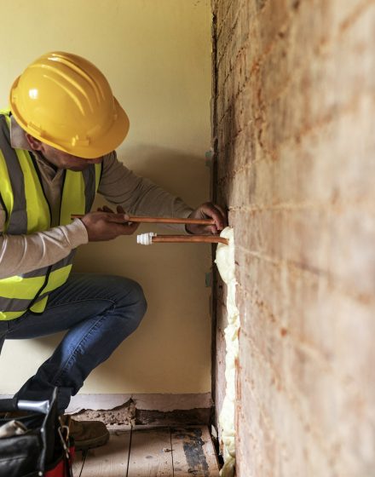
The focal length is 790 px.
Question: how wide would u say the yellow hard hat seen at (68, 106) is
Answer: 22 centimetres

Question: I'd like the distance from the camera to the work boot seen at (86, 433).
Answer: 213 centimetres

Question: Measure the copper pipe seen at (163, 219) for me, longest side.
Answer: 35 centimetres

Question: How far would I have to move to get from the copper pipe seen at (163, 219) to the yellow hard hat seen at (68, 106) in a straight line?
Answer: 35 centimetres

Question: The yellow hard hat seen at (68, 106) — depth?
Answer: 185 centimetres

